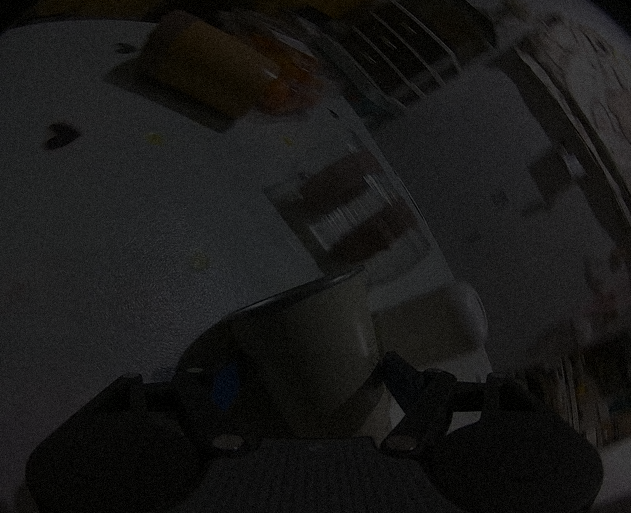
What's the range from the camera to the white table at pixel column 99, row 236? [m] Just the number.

0.137

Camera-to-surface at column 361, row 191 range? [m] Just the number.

0.232

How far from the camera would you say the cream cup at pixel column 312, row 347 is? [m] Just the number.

0.121

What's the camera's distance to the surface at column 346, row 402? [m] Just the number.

0.126

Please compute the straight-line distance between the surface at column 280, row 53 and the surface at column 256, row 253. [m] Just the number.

0.241

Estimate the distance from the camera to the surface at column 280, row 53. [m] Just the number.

0.252

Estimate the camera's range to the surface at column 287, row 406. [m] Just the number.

0.133

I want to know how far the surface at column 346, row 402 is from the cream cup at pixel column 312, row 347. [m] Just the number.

0.032

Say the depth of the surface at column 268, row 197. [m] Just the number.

0.247

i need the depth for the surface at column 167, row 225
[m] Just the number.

0.172

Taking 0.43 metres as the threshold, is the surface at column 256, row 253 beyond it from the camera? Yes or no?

no

